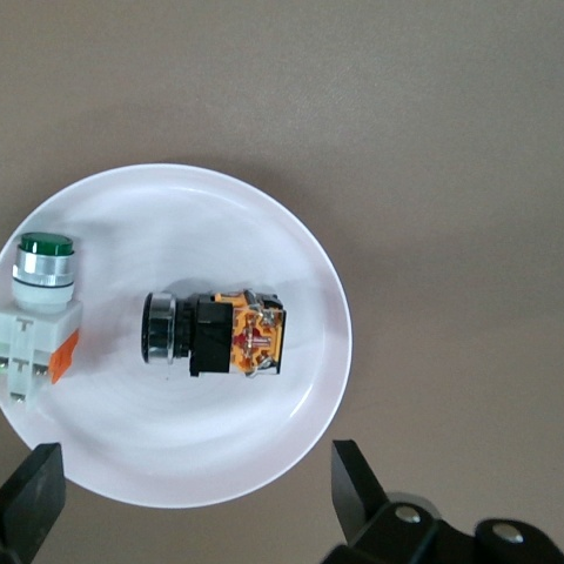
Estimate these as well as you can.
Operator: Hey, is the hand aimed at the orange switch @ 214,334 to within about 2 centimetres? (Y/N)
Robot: N
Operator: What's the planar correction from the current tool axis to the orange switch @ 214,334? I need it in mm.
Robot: right: 5 / up: 30
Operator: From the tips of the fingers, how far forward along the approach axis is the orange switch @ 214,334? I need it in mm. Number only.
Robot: 56
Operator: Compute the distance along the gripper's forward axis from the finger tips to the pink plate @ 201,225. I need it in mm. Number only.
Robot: 75
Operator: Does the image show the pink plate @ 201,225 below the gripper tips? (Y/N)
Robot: N
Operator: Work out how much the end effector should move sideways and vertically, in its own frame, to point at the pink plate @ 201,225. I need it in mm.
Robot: left: 1 / up: 81
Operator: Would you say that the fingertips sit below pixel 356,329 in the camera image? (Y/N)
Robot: Y
